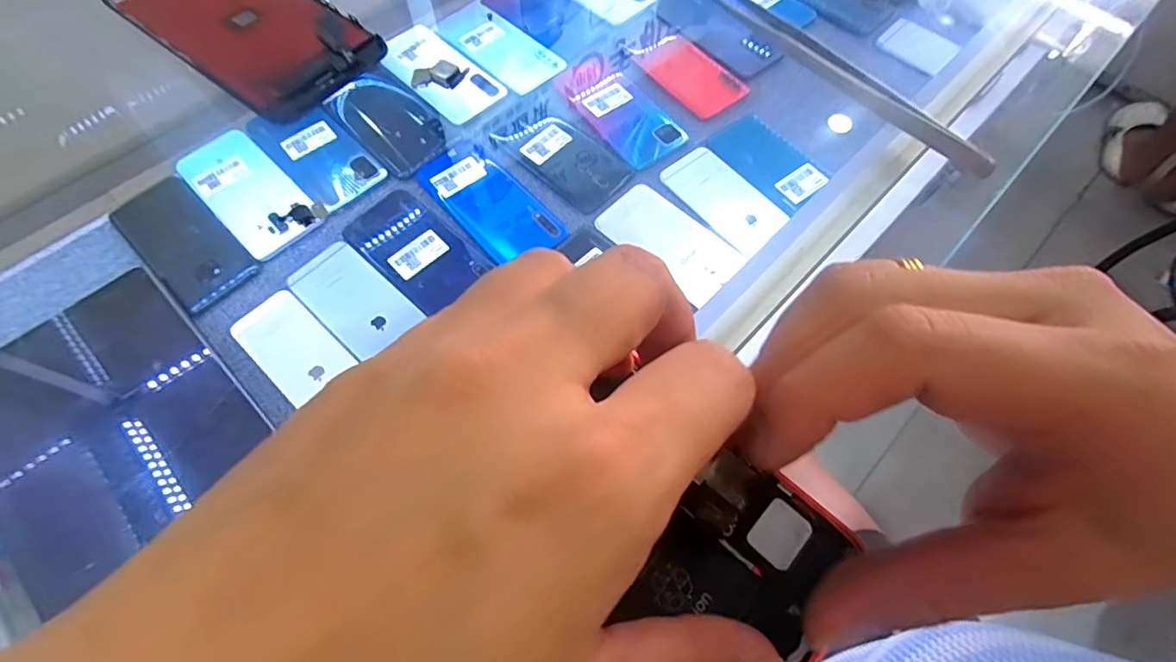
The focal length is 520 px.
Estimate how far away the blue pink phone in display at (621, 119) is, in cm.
57.0
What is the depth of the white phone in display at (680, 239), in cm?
49.5
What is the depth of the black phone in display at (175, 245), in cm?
49.5
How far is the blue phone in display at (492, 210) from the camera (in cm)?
52.0
